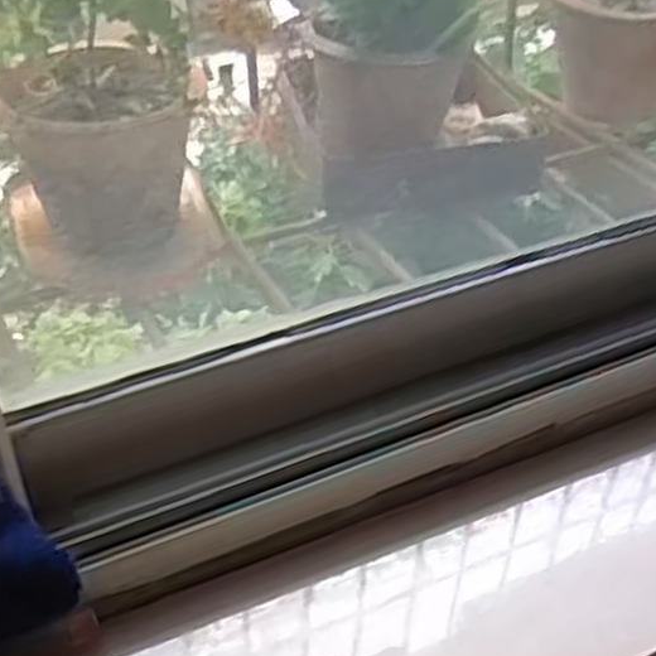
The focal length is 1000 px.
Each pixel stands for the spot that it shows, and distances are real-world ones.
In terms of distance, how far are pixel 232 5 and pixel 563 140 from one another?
0.505 metres

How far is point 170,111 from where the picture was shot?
0.846 meters

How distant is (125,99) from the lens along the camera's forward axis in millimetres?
877

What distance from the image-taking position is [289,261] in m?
0.959

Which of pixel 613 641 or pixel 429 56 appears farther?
pixel 429 56

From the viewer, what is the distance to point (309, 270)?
95.1 centimetres

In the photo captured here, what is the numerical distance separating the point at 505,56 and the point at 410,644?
2.828 feet

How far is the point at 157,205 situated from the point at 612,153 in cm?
49.1

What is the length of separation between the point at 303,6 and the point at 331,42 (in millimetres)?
49

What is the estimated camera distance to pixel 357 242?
941mm

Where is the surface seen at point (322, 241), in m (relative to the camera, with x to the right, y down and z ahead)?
(-0.005, -0.081, 0.948)

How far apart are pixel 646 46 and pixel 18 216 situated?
2.051 ft

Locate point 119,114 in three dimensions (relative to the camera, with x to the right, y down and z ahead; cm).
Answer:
(-18.0, -18.5, 88.5)

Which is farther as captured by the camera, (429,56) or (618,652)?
(429,56)

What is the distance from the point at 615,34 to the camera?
3.318 feet

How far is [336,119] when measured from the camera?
100.3 cm

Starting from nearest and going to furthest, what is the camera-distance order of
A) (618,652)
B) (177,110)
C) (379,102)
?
1. (618,652)
2. (177,110)
3. (379,102)

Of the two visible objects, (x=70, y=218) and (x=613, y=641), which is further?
(x=70, y=218)

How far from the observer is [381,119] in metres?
0.957

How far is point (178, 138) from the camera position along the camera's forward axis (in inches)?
35.88

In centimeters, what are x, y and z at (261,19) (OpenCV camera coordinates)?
(-4.9, -22.8, 75.7)

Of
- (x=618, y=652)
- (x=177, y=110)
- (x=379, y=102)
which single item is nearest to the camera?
(x=618, y=652)

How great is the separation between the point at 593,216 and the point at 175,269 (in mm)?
404
